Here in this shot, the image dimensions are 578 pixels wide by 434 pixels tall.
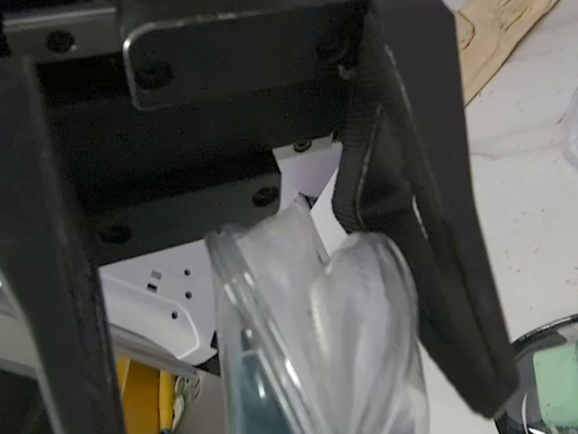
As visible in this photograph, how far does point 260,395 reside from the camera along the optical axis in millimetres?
100

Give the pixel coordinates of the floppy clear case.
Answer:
[325, 319]

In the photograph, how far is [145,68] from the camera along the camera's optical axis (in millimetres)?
121

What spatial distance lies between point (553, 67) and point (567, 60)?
13mm

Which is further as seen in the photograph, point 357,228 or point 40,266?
point 357,228

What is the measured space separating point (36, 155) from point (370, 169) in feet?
0.242

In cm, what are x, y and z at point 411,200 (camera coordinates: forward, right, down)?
(12.1, 2.7, -0.4)

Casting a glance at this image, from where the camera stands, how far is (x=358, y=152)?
0.472 ft

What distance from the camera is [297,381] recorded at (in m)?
0.095

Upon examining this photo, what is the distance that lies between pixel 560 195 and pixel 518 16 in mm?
205

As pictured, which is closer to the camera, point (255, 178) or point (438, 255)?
point (438, 255)

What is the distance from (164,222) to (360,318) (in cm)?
7.3

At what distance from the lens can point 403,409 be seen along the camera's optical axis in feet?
0.316

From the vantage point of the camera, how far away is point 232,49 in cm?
12.3

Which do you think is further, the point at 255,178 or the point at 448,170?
the point at 255,178

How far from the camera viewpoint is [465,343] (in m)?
0.108

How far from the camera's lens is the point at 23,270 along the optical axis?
10.0 centimetres

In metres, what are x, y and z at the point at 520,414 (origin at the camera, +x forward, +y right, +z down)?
(0.344, 0.141, 0.109)
